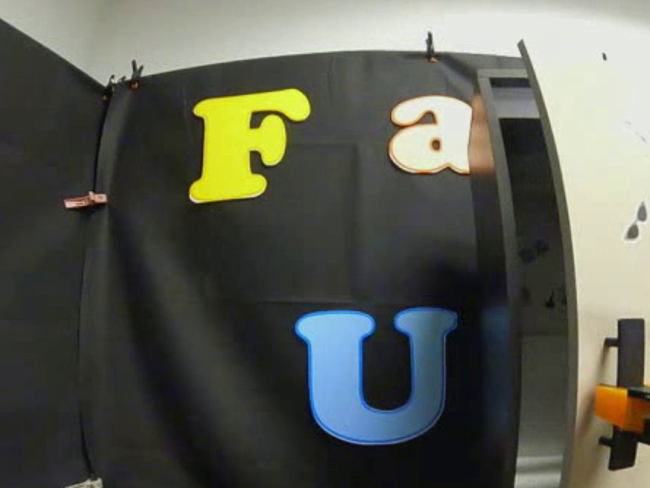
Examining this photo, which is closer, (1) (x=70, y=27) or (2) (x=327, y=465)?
(2) (x=327, y=465)

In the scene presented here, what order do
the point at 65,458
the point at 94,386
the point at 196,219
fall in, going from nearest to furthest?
the point at 65,458
the point at 94,386
the point at 196,219

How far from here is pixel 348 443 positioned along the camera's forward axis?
86.3 cm

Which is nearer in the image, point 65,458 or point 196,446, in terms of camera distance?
point 65,458

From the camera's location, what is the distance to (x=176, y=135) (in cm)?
104.2

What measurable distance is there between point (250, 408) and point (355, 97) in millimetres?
822

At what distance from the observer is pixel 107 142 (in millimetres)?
1017

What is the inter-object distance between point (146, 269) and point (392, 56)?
808 mm

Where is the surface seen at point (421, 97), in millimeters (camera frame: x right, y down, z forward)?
(223, -396, 1033)

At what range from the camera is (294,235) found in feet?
3.215

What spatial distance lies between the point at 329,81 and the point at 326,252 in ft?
1.562

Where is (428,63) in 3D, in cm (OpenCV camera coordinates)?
(25.2, -51.2, 105.5)

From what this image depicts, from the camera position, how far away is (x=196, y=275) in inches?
37.76

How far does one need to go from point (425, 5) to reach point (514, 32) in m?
0.249

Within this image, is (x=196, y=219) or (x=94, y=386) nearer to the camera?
(x=94, y=386)

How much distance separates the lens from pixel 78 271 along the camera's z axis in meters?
0.894

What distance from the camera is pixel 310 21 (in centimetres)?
115.0

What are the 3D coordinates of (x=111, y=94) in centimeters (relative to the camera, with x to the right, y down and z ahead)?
(-53.1, -46.7, 107.2)

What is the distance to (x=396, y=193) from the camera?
981 millimetres

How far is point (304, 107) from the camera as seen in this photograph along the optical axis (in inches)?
41.37

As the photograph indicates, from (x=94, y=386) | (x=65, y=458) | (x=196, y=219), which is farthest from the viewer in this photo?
(x=196, y=219)

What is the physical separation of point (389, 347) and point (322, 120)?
587 millimetres

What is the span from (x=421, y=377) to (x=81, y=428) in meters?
0.714
